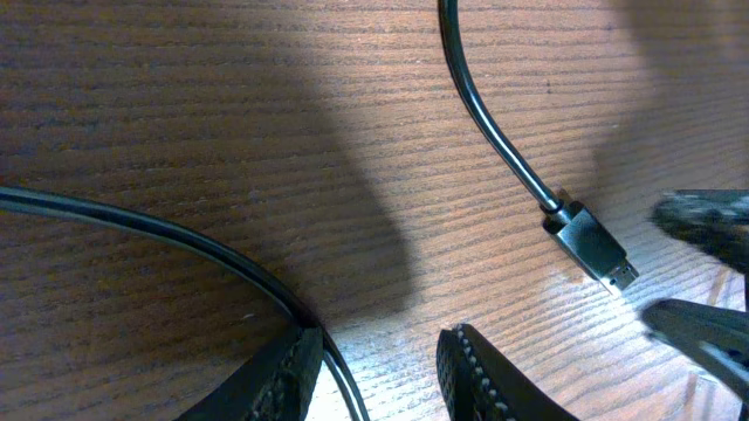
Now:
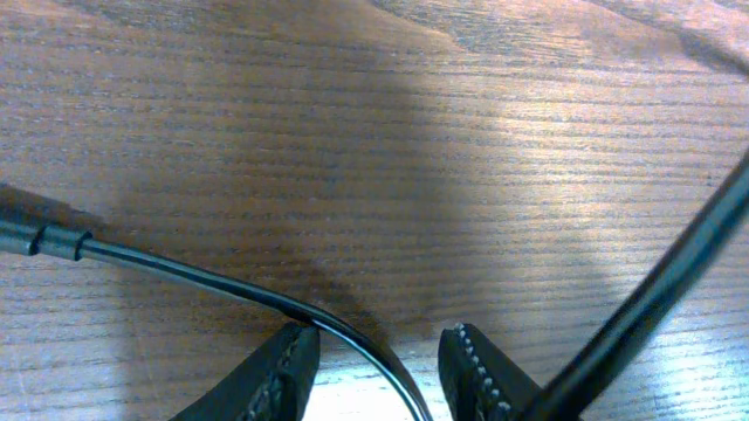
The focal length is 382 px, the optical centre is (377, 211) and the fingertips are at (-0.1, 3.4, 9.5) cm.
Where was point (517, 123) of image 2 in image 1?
[332, 37]
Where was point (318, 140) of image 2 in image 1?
[60, 74]
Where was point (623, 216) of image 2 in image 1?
[468, 133]
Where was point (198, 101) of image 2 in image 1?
out of view
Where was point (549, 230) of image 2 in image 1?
[389, 156]
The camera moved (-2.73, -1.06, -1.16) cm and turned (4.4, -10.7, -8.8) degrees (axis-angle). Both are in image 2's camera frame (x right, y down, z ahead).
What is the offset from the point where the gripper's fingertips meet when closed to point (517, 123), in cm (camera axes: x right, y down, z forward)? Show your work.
In image 1: (332, 37)
Lens distortion: small
Corrected for the turn = (332, 37) rotated by (-4.4, 10.7, 8.8) degrees = (428, 72)
Disparity in x = 428 - 517 = -89 px
Pixels from centre = 428 - 377 = 51 px
Depth = (focal length * move right - pixels from centre * move ahead) / disparity = (382 * (-2.73) - 51 * (-1.16)) / (-89) = (-1042.86 - (-59.16)) / (-89) = -983.7 / (-89) = 11.1 cm
Right of the camera = (x - centre x) * depth / focal length = (517 - 377) * 11.1 / 382 = 4.1 cm
Down from the camera = (y - centre y) * depth / focal length = (123 - 211) * 11.1 / 382 = -2.6 cm
Offset = (right, down, depth) - fingertips = (4.1, -2.6, 11.1) - (-0.1, 3.4, 9.5) = (4.2, -6.0, 1.6) cm
Would the fingertips close on that exact spot? no
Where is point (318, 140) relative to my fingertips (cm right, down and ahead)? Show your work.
In image 1: (60, 74)
Lens distortion: small
Corrected for the turn = (60, 74) rotated by (-4.4, 10.7, 8.8) degrees = (189, 85)
Disparity in x = 189 - 318 = -129 px
Pixels from centre = 189 - 377 = -188 px
Depth = (focal length * move right - pixels from centre * move ahead) / disparity = (382 * (-2.73) - (-188) * (-1.16)) / (-129) = (-1042.86 - 218.08) / (-129) = -1260.94 / (-129) = 9.8 cm
Right of the camera = (x - centre x) * depth / focal length = (318 - 377) * 9.8 / 382 = -1.5 cm
Down from the camera = (y - centre y) * depth / focal length = (140 - 211) * 9.8 / 382 = -1.8 cm
Offset = (right, down, depth) - fingertips = (-1.5, -1.8, 9.8) - (-0.1, 3.4, 9.5) = (-1.4, -5.2, 0.3) cm
Would the fingertips close on that exact spot? no
